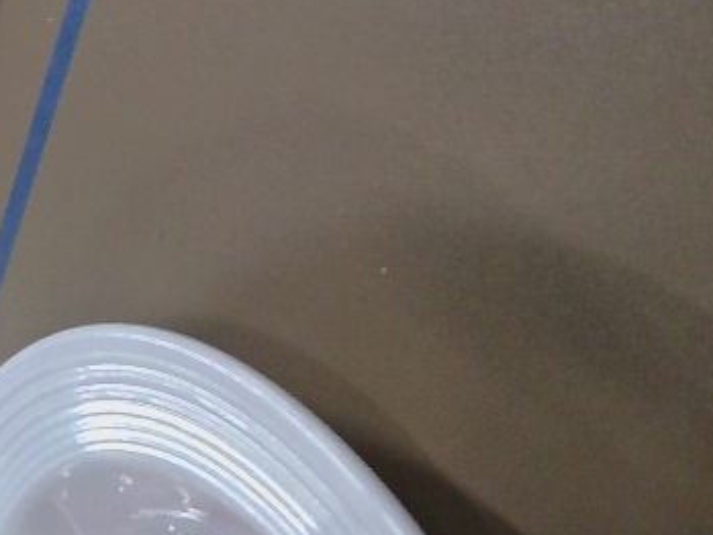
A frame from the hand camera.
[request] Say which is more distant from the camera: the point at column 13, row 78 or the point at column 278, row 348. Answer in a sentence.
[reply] For the point at column 13, row 78 versus the point at column 278, row 348, the deeper object is the point at column 13, row 78.
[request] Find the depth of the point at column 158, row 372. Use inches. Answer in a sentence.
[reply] In camera coordinates, the point at column 158, row 372 has a depth of 7.5 inches.
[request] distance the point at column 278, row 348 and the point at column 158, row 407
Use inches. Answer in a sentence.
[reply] Going straight from the point at column 278, row 348 to the point at column 158, row 407 covers 1.3 inches.
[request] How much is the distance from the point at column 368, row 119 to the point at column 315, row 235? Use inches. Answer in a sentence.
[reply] The actual distance between the point at column 368, row 119 and the point at column 315, row 235 is close to 1.1 inches.
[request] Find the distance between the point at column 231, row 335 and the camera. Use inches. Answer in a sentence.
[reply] The z-distance from the camera to the point at column 231, row 335 is 8.9 inches.
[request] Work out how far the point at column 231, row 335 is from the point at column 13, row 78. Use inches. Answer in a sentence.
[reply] The straight-line distance between the point at column 231, row 335 and the point at column 13, row 78 is 4.9 inches.
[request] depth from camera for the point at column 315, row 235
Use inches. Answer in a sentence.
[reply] The scene depth at the point at column 315, row 235 is 8.2 inches.
